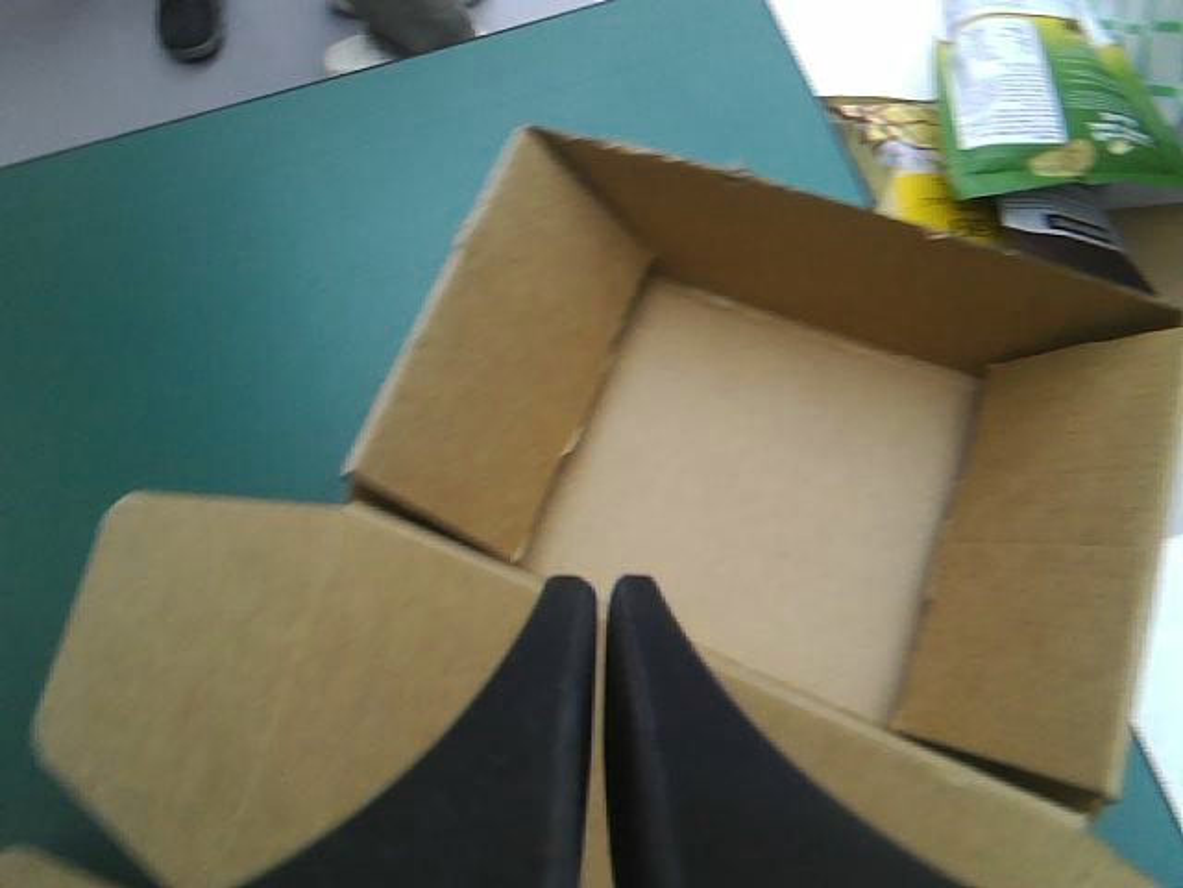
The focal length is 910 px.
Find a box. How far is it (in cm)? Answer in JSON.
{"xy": [877, 443], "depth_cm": 44.5}
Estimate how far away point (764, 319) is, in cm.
47.5
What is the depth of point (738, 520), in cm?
43.7
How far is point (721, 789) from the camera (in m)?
0.07
